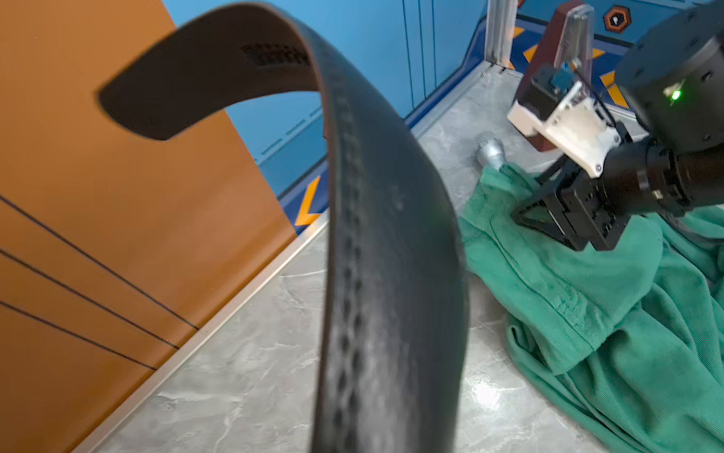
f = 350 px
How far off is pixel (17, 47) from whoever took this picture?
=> Roughly 286 mm
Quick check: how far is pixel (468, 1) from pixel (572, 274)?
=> Roughly 544 mm
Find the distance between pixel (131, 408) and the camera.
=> Roughly 500 mm
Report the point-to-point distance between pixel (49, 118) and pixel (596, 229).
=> Roughly 472 mm
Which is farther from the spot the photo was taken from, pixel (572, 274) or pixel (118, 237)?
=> Pixel (118, 237)
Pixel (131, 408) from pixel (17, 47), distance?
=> Roughly 416 mm
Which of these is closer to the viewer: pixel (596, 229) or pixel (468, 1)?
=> Pixel (596, 229)
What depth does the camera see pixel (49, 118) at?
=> Roughly 321 mm
